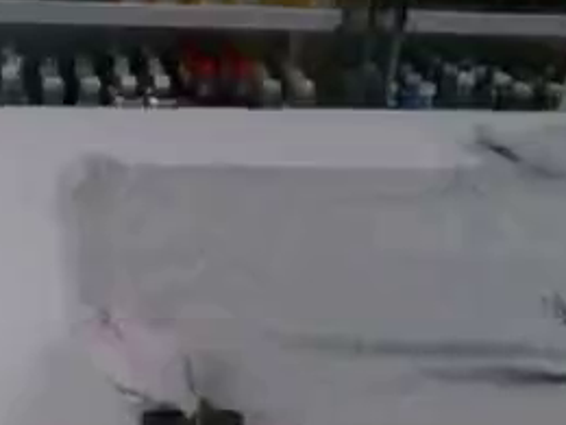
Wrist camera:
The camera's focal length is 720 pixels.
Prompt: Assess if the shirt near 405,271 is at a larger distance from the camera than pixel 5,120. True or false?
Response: False

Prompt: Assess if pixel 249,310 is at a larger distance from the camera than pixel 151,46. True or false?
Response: False

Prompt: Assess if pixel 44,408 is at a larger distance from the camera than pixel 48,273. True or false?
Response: False

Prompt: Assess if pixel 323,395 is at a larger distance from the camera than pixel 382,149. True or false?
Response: False

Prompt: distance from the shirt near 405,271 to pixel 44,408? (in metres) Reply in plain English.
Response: Straight-line distance, the shirt near 405,271 to pixel 44,408: 0.230 meters.

